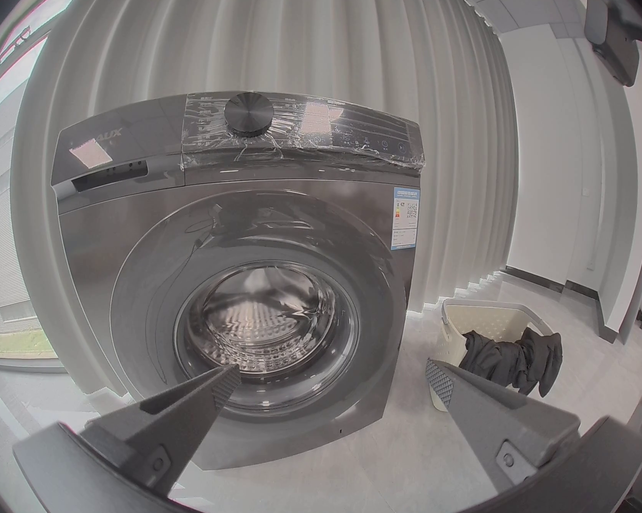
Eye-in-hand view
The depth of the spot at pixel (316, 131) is 0.241 meters.
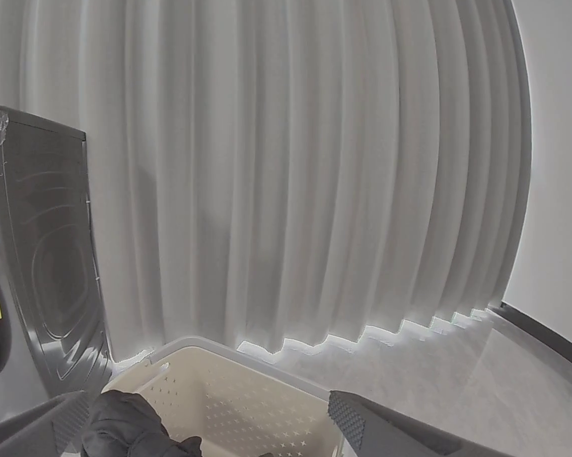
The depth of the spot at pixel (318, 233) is 0.984 meters.
